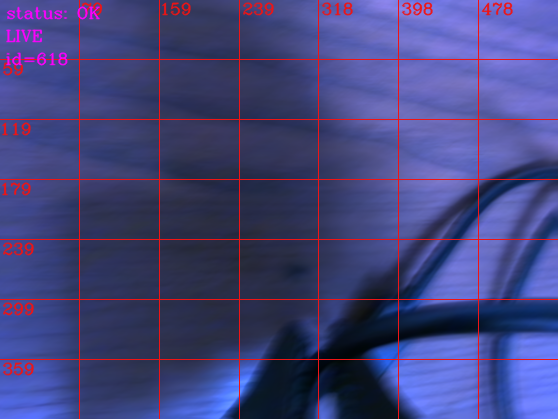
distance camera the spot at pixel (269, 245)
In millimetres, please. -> 109 millimeters
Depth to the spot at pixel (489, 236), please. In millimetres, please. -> 121 millimeters
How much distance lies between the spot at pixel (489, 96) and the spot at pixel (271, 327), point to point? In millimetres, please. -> 104 millimeters
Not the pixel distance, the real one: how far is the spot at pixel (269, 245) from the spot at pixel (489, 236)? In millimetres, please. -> 75 millimeters
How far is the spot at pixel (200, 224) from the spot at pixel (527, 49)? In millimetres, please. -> 126 millimeters
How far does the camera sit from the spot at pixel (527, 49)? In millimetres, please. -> 125 millimeters
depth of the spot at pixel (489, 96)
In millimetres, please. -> 122 millimeters
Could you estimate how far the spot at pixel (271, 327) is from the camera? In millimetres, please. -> 108 millimeters
